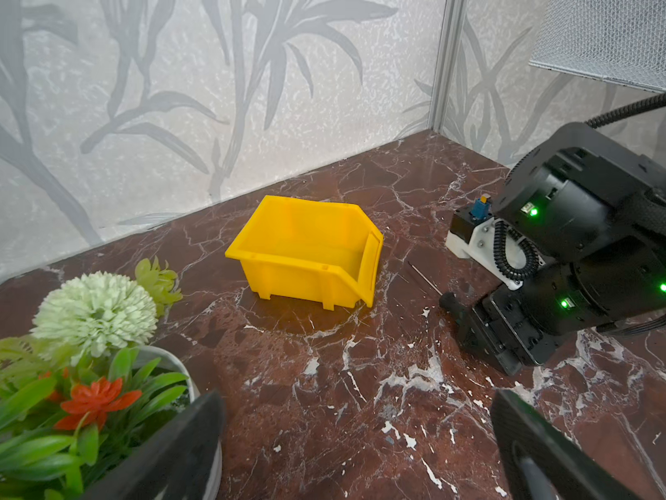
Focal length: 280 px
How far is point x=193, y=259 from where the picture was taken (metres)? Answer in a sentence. The depth at point x=193, y=259 is 0.457 m.
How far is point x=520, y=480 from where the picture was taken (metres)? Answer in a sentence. The depth at point x=520, y=480 is 0.077 m.
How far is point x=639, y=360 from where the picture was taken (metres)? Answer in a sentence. The depth at point x=639, y=360 is 0.294 m.
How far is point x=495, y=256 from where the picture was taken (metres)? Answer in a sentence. The depth at point x=495, y=256 is 0.240 m.
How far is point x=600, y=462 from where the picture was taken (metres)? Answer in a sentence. The depth at point x=600, y=462 is 0.239 m.
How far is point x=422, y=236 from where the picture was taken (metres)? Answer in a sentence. The depth at point x=422, y=236 is 0.460 m.
